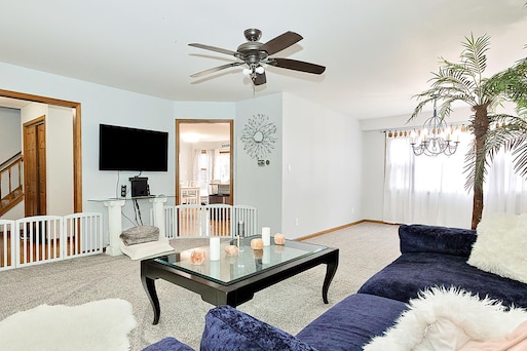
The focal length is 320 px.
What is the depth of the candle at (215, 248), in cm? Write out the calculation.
Edges: (214, 236), (214, 261)
Physical span ≈ 18.9 cm
Span in the image = 261 − 236 = 25 px
Distance = focal length × physical span ÷ span in the image = 320 × 18.9 ÷ 25 = 241.9 cm
